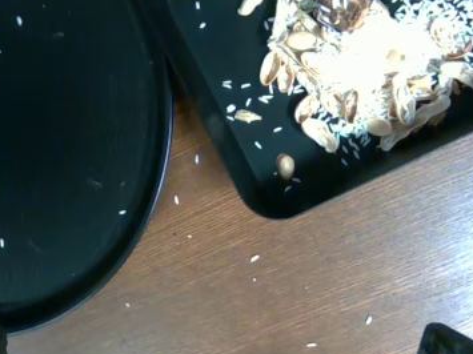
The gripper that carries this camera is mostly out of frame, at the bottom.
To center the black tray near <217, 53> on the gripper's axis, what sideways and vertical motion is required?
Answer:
Move the gripper 0.4 centimetres to the right and 3.0 centimetres up.
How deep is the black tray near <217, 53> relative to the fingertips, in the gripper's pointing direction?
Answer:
23.9 centimetres from the fingertips.
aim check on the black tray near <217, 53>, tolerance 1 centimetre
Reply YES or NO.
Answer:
NO
